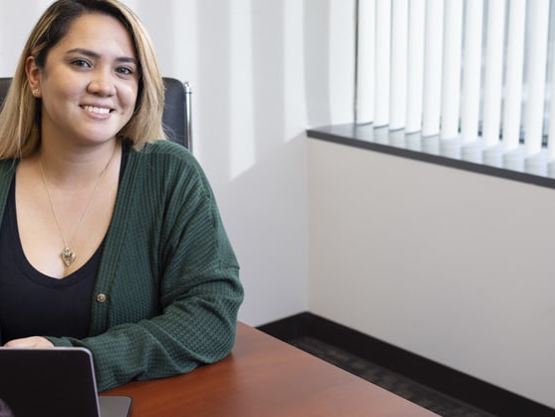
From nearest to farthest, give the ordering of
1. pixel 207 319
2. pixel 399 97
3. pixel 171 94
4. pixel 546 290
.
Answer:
1. pixel 207 319
2. pixel 171 94
3. pixel 546 290
4. pixel 399 97

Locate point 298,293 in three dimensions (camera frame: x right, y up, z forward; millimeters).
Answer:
(74, -301, 3443)

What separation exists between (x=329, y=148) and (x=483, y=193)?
2.14 feet

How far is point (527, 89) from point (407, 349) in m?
0.90

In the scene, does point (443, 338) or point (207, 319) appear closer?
point (207, 319)

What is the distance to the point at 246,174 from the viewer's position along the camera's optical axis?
3.20m

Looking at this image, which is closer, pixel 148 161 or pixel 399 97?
pixel 148 161

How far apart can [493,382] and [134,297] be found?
1541mm

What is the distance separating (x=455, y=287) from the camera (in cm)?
291

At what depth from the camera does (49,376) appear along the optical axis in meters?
1.10

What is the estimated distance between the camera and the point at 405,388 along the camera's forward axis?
302 centimetres

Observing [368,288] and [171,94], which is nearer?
[171,94]

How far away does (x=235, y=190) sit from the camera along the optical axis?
3183 millimetres

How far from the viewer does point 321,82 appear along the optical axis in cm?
331

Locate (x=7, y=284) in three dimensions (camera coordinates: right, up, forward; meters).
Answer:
(-0.45, -0.13, 1.60)

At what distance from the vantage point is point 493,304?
2794mm

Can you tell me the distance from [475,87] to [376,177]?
422 millimetres

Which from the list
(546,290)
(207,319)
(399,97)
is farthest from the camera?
(399,97)

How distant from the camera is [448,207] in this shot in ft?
9.45

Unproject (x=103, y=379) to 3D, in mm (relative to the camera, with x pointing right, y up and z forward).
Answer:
(-252, -247, 1395)

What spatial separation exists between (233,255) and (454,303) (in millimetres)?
1432

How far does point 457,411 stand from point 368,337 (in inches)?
19.1

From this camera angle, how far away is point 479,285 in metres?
2.83
